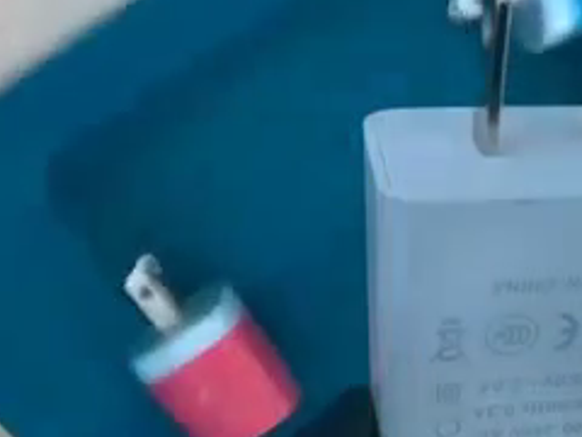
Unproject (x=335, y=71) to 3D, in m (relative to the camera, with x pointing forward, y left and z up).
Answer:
(0.212, -0.013, 0.038)

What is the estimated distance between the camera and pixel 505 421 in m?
0.080

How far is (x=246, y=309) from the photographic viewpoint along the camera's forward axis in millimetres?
228

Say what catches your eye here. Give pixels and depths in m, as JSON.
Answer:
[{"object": "white plug adapter", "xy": [532, 299], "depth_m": 0.074}, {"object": "red adapter", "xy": [217, 367], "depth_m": 0.200}]

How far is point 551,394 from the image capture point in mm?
78

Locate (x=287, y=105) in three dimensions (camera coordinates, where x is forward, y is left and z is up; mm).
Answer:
(214, 0, 29)

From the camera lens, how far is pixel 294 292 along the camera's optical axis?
227 millimetres

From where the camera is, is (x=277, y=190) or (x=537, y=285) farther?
(x=277, y=190)

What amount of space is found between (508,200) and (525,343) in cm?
1.6

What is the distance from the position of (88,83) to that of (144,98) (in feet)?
0.117

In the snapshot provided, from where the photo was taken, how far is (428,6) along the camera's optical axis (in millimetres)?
206

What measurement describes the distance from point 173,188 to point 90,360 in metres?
0.052

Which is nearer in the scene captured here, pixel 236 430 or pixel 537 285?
pixel 537 285

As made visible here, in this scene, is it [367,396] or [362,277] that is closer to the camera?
[367,396]

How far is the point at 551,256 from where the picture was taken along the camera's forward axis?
71 millimetres

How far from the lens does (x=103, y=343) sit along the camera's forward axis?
202mm

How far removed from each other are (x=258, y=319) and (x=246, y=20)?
81 mm

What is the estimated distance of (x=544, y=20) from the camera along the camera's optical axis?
0.589 ft
